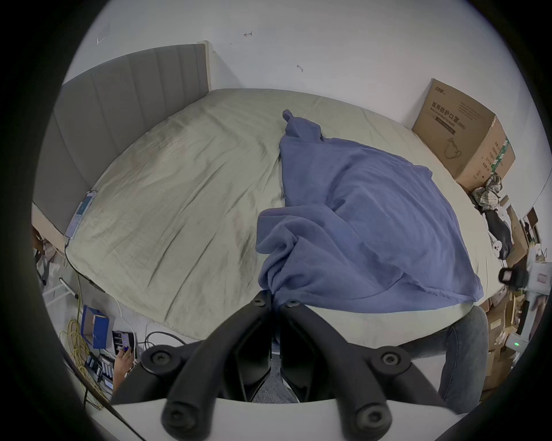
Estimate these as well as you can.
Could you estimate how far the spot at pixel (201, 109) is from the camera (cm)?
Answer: 53.8 centimetres.
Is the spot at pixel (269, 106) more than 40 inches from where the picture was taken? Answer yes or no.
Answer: No.
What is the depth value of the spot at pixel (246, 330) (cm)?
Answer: 6.4 centimetres.
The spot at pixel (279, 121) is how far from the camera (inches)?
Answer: 18.2 inches.
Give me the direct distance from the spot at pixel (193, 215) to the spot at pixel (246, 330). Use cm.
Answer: 22.0 centimetres.
